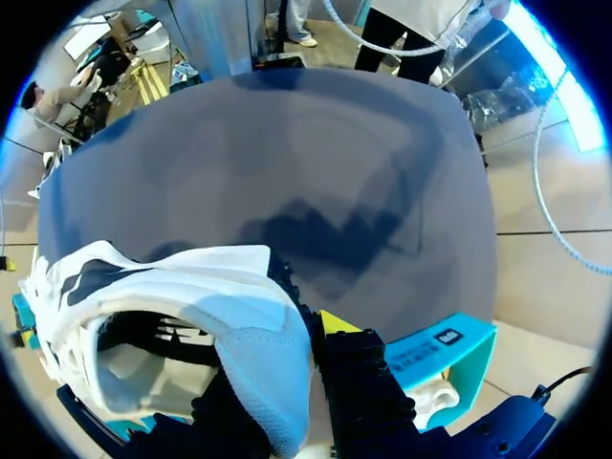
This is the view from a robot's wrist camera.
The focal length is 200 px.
Input: Depth estimate for pixel 273,204, please. (in centimeters)
Output: 34.2
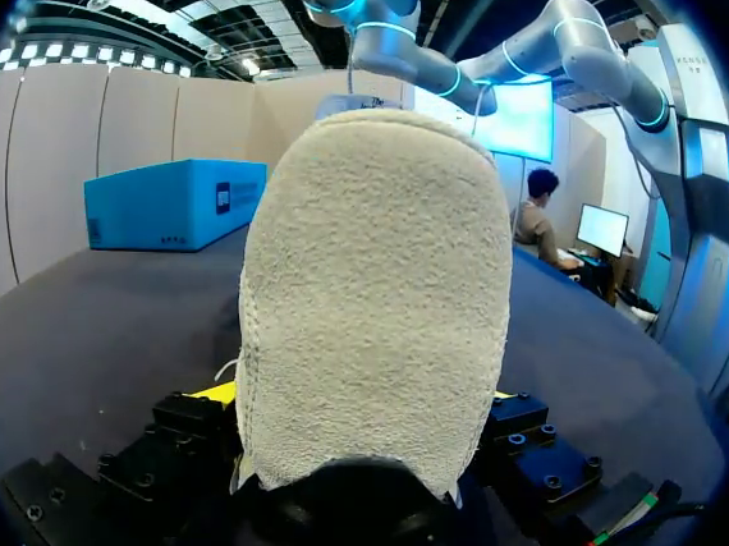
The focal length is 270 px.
Input: Depth estimate for pixel 202,409, please. (in centimeters)
Output: 6.0
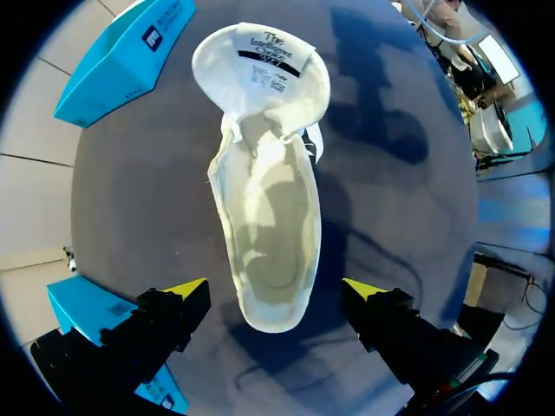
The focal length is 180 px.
Input: Depth estimate for pixel 155,179, please. (in centimeters)
Output: 23.2
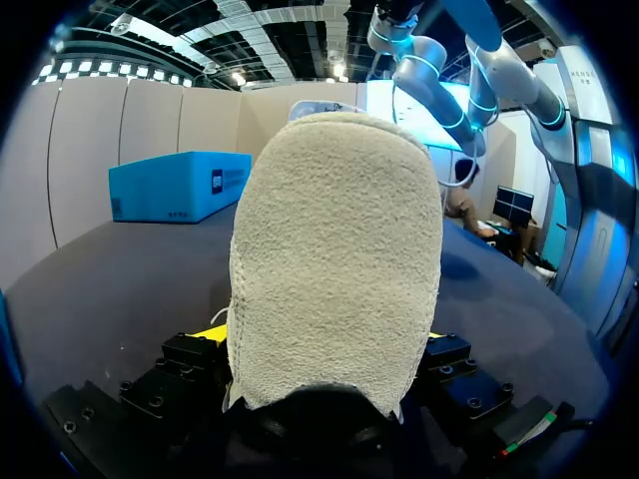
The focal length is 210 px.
Input: Depth estimate for pixel 328,67, please. (in centimeters)
Output: 392.0
